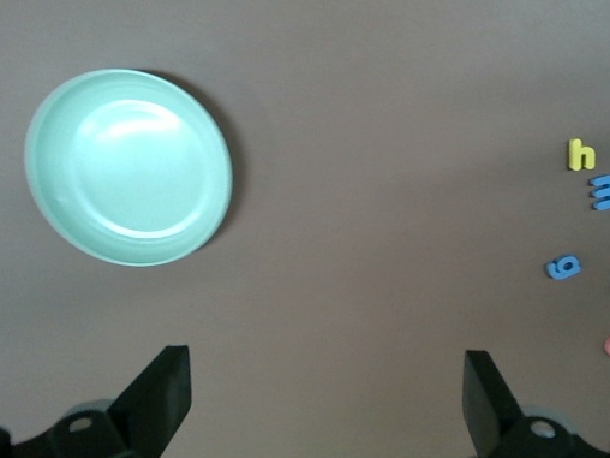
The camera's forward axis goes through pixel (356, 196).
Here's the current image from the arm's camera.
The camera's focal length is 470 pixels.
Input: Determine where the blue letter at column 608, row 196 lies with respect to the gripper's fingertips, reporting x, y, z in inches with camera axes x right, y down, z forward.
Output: (11.1, -2.4, 13.3)
